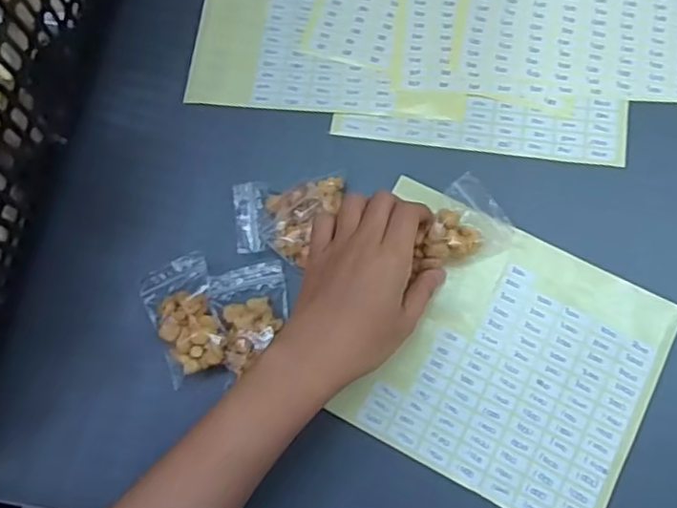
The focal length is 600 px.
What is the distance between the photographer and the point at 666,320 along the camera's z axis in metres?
0.37

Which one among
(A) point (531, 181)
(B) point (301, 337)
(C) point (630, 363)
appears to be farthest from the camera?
(A) point (531, 181)

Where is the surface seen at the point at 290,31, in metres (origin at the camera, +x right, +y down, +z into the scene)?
(-0.036, -0.171, 0.465)

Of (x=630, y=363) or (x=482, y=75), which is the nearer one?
(x=630, y=363)

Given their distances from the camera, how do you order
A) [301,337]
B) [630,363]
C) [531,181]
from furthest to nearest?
[531,181]
[630,363]
[301,337]

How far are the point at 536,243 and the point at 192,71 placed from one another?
287mm

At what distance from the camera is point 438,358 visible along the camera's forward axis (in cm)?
38.8

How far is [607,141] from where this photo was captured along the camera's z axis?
0.40 metres

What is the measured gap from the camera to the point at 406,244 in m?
0.36

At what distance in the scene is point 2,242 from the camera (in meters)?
0.39

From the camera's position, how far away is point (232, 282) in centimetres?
41.5

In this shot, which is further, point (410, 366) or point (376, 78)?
point (376, 78)

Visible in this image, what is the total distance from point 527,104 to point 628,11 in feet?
0.36

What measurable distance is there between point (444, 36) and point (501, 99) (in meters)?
0.07

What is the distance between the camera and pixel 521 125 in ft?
1.37

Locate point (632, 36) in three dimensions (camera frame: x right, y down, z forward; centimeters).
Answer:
(21.8, -16.1, 42.1)

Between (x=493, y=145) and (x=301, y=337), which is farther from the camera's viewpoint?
(x=493, y=145)

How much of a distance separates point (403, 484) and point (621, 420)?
0.14 m

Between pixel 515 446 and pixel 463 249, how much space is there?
0.13 m

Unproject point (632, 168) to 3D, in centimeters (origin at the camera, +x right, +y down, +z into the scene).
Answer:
(20.5, -5.9, 39.7)

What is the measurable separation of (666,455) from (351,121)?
0.30 m

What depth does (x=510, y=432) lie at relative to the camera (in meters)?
0.37

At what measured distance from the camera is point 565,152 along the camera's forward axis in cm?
40.9
